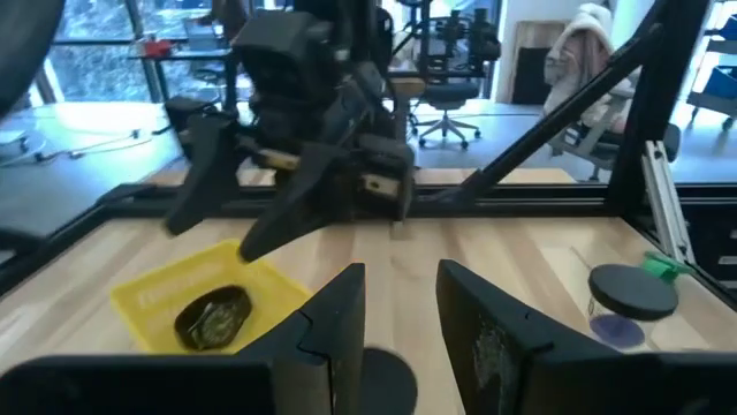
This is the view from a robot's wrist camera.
Query: From the middle of the image, which direction, left or right, should a sideways sweep go so that it meets the yellow tray at [150, 299] on its way to the border?
Result: left
Query: Should I advise someone starting from the black round cap at [630, 292] to search to the left in the image for the black wristwatch at [211, 318]?
Result: yes
Query: After turning the printed photo 180 degrees, which side of the black wristwatch at [211, 318] is the black round cap at [630, 292] on, right or left?
Result: left
